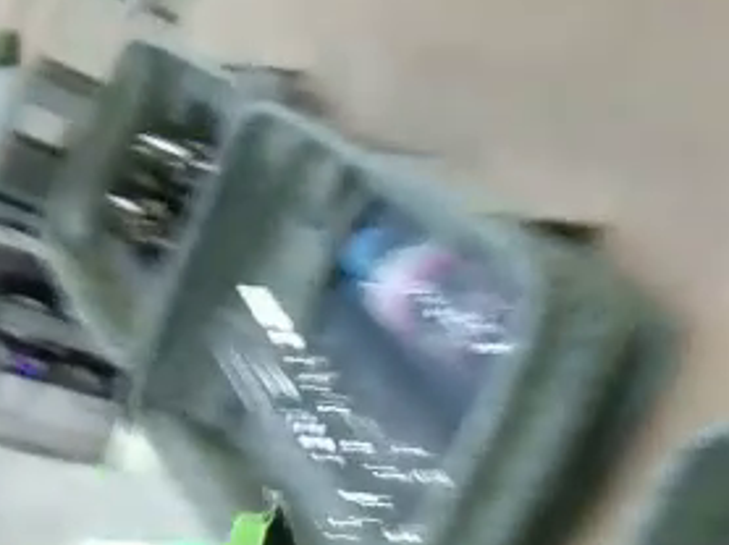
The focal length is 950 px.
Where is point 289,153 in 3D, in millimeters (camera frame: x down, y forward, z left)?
(-75, 604, 48)

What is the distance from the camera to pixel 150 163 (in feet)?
2.82

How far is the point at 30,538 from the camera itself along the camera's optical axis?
0.87 metres

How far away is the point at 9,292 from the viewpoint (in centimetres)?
225.0

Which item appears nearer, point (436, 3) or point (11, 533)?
point (436, 3)

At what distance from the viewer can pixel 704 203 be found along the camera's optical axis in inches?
17.02

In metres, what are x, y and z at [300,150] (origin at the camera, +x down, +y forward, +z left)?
(-0.077, 0.603, 0.042)

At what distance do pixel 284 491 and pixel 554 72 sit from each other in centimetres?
30.1

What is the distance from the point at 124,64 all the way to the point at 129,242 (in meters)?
0.17

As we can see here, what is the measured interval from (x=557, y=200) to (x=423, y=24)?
0.21 metres

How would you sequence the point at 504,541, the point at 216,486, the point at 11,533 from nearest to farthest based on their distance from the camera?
the point at 504,541, the point at 216,486, the point at 11,533

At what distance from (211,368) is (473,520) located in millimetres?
288

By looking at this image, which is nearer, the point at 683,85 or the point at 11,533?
the point at 683,85

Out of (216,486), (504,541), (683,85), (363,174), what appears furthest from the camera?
(363,174)

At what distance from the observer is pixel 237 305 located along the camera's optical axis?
635 millimetres

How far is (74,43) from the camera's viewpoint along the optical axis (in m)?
2.31

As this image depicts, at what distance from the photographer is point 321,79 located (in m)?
0.74

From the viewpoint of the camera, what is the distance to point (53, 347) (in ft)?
7.19

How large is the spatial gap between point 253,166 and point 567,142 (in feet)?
0.66

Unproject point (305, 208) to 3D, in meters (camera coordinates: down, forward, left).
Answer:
(-0.042, 0.626, 0.039)

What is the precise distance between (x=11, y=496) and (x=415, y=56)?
0.56m

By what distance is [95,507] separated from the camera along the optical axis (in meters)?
0.91

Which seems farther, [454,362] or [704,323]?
[454,362]
